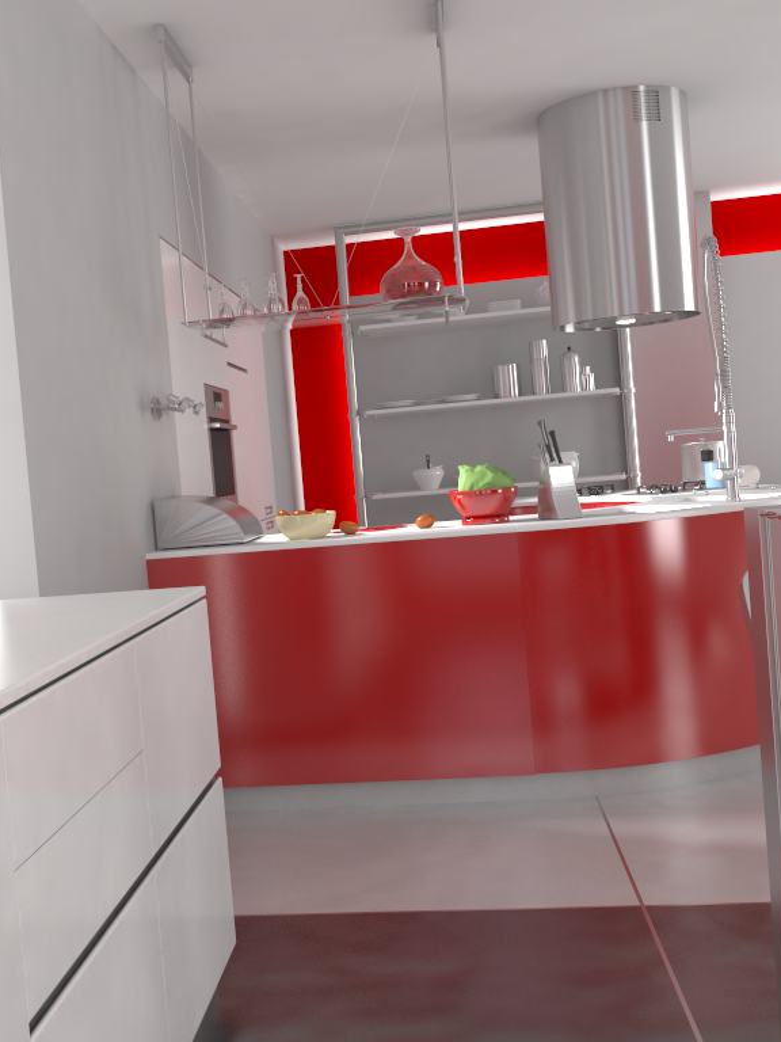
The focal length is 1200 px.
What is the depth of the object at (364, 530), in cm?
424.0
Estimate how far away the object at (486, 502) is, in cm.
404.1
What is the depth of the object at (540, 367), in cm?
722.4
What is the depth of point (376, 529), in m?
4.245
